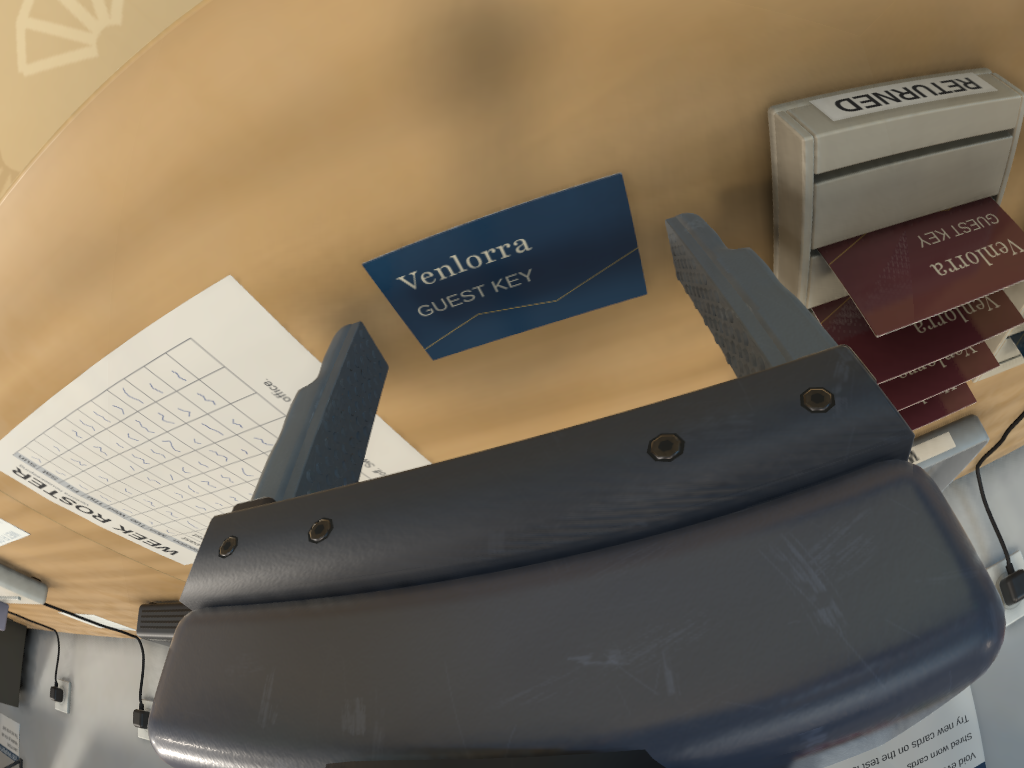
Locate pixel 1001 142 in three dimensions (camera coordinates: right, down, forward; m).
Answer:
(0.165, -0.081, 0.103)

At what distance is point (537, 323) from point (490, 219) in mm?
50

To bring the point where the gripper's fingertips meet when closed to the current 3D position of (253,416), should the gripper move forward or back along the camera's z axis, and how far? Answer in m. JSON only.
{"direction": "forward", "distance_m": 0.061}

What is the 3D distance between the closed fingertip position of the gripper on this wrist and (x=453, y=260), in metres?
0.025

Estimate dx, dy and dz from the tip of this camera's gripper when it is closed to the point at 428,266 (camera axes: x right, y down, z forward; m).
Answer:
(-0.028, -0.011, 0.007)

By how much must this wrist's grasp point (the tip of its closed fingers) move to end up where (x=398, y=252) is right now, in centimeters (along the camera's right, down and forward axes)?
(-3.7, -1.4, 0.1)

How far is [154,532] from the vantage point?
1.044 feet

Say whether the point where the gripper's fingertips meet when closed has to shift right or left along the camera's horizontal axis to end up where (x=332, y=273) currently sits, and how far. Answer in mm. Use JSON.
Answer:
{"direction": "left", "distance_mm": 60}

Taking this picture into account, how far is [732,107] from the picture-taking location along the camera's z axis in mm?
124

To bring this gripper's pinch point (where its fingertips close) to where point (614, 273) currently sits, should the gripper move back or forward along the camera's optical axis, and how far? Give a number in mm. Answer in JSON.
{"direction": "forward", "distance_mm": 18}

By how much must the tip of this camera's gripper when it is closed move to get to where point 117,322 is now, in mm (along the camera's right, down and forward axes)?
(-154, 3, 4)

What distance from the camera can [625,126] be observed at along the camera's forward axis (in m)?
0.129

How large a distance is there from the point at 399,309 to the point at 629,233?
0.269 feet

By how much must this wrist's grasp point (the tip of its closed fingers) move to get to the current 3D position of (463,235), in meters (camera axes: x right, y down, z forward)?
(-0.016, -0.019, -0.001)

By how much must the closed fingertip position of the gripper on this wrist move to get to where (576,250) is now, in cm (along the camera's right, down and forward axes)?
(2.0, -1.7, 0.9)

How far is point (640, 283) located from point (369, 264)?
93 mm

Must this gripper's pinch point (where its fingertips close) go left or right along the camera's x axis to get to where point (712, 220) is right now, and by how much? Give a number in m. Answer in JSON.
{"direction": "right", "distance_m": 0.066}

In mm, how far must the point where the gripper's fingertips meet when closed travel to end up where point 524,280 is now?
19

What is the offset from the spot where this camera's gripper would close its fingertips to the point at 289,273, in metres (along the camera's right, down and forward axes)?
(-0.075, -0.010, 0.002)

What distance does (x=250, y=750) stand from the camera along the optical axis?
0.045 metres
